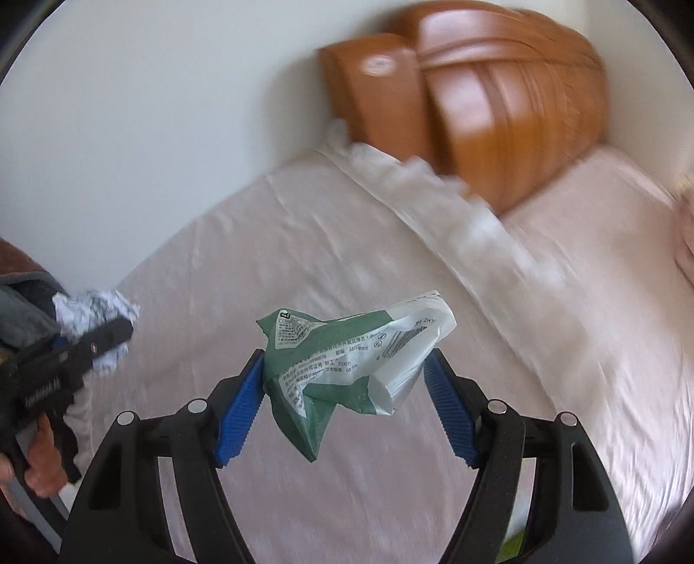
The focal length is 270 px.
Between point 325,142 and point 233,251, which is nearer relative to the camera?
point 233,251

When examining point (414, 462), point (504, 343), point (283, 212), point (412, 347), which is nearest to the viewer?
point (412, 347)

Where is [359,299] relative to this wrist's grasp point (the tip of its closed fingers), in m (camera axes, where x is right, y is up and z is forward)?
(0.012, 0.024, 0.132)

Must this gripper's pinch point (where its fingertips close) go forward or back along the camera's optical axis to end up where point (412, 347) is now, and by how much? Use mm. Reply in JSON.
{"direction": "back", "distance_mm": 31}

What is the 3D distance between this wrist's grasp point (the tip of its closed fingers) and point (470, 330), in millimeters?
138

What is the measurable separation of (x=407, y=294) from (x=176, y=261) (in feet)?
1.25

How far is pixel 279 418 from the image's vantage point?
0.10 meters

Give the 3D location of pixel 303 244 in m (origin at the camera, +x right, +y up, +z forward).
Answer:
(-0.052, 0.050, 0.320)

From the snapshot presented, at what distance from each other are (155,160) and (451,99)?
0.54m

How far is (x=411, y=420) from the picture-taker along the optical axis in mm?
189

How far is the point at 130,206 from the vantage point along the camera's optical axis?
361 mm

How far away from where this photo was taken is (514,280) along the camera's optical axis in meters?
0.21

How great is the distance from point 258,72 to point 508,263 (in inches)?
18.20

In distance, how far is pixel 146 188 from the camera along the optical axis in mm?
361

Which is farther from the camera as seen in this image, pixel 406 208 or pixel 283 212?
pixel 283 212

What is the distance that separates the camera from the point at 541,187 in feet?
2.13

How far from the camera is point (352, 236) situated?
30.7 cm

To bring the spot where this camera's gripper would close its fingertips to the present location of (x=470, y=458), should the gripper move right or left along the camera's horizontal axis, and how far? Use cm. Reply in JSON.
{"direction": "right", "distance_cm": 3.6}

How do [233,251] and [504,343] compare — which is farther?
[233,251]

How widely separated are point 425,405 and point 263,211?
13.46 inches

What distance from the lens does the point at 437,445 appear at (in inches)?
6.76

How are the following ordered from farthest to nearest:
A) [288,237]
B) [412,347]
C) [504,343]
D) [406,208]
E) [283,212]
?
[283,212], [288,237], [406,208], [504,343], [412,347]

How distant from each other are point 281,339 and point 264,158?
0.44 m

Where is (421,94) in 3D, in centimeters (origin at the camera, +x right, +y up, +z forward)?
(13.0, 32.9, 36.1)

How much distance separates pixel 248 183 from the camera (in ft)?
1.51

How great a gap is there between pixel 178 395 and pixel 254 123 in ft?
1.42

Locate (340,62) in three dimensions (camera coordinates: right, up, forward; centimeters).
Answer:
(-0.9, 32.7, 29.1)
